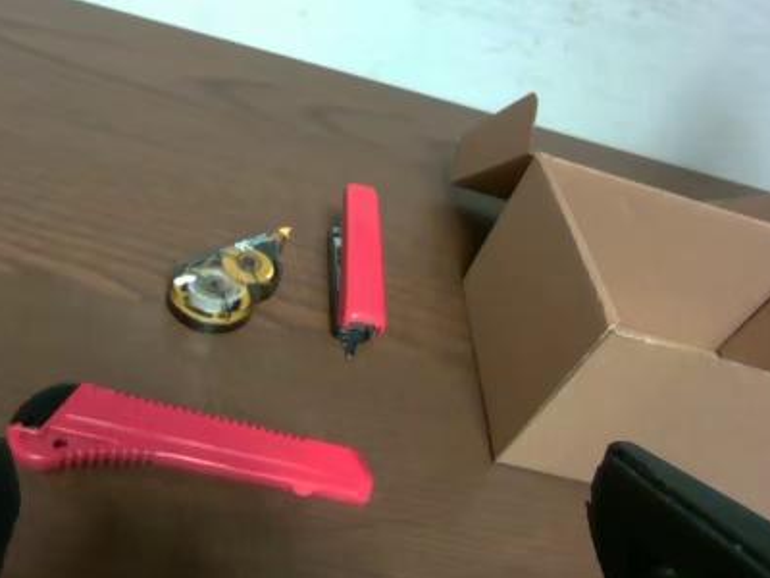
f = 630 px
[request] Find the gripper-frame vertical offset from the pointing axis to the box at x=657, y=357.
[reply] Move the gripper 75 millimetres down.
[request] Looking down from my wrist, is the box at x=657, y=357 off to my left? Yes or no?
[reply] No
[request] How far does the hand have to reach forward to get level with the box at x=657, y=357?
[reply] About 135 millimetres along the axis.
